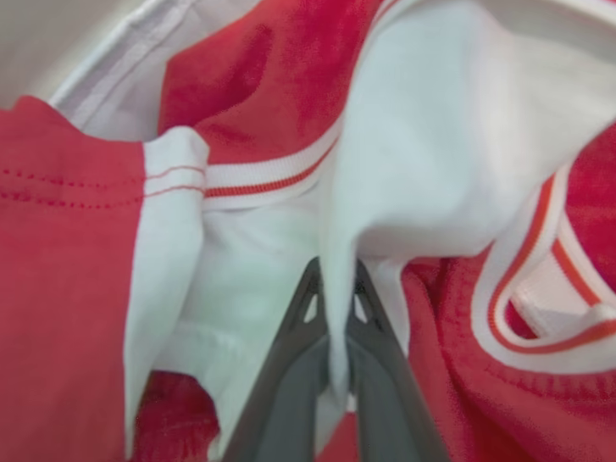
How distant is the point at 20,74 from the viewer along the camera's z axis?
10.9 cm

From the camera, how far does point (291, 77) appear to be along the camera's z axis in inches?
4.52

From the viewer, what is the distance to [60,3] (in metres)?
0.107

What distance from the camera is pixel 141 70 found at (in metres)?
0.134

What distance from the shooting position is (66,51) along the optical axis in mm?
115

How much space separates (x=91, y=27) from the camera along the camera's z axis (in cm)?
11.7

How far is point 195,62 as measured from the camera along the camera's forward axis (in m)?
0.123

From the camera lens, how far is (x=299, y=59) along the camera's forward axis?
0.370 ft
